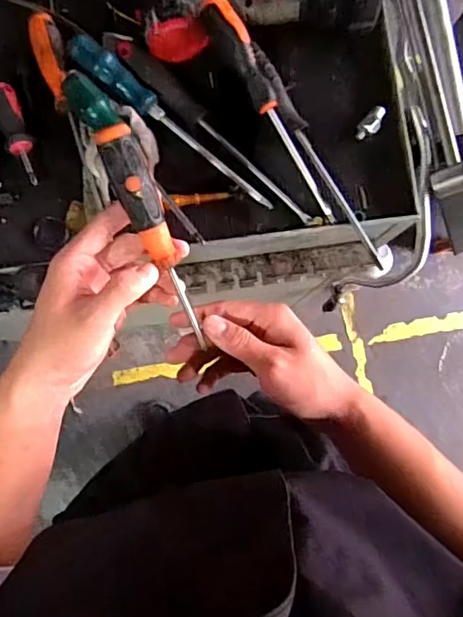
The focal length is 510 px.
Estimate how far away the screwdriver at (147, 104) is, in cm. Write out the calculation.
Edge pixels: (66, 45), (271, 202)
Real size parallel to the image plane ≈ 24.5 cm
Size in the image = √((271 − 66)² + (202 − 45)²) = 258 px
Depth = focal length × real size / size in the image = 510 × 24.5 / 258 = 48.4 cm
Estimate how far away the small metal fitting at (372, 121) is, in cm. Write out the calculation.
Edge pixels: (386, 108), (357, 140)
Real size parallel to the image plane ≈ 4.2 cm
Size in the image = √((386 − 357)² + (140 − 108)²) = 43 px
Depth = focal length × real size / size in the image = 510 × 4.2 / 43 = 49.8 cm
